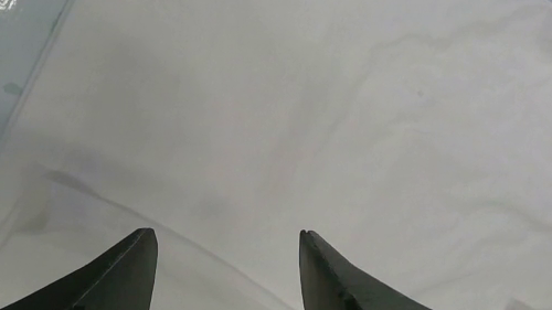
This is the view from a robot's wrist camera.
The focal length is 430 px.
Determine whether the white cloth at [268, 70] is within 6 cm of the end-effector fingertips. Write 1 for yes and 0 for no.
0
